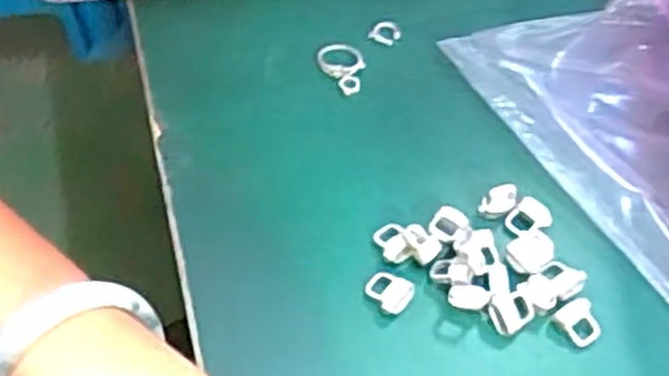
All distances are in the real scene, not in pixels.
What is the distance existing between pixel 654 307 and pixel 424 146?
12.0cm

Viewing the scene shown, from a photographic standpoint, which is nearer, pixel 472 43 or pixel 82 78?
pixel 472 43

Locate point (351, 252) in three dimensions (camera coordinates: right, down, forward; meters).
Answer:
(0.007, 0.027, 0.349)

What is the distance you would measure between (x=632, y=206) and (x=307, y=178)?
14.0cm

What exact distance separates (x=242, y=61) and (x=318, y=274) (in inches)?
4.82

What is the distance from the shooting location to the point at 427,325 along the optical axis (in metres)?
0.332

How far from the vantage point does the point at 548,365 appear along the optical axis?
0.325 meters

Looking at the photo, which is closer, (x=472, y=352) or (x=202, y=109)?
(x=472, y=352)

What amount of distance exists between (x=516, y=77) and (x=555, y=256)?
101 mm

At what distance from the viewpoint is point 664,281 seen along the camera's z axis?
34.5 cm

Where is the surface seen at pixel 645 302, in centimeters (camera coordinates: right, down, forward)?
(12.6, 4.6, 34.2)

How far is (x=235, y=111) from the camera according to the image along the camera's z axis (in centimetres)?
39.1

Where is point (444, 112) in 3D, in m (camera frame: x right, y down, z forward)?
(0.052, -0.036, 0.399)

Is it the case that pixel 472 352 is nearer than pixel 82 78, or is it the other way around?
pixel 472 352

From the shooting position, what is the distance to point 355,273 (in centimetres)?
34.3

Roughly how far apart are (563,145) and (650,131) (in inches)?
2.14

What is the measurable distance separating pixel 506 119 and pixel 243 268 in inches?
5.56

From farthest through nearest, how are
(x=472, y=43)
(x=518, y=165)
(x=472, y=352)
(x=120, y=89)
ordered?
(x=120, y=89)
(x=472, y=43)
(x=518, y=165)
(x=472, y=352)

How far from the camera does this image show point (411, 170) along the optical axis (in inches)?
14.87

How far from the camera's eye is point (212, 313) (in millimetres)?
336

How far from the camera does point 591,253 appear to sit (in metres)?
0.350

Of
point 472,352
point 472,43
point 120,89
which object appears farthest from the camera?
point 120,89

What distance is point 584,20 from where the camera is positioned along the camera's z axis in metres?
0.427
